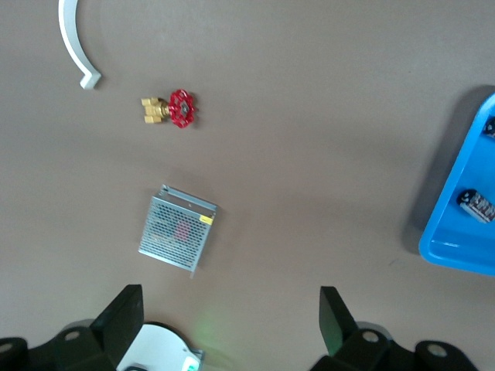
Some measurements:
1. Figure out the distance from the fingertips to the capacitor at <472, 201>. Answer in inches. No need to be exact.
16 in.
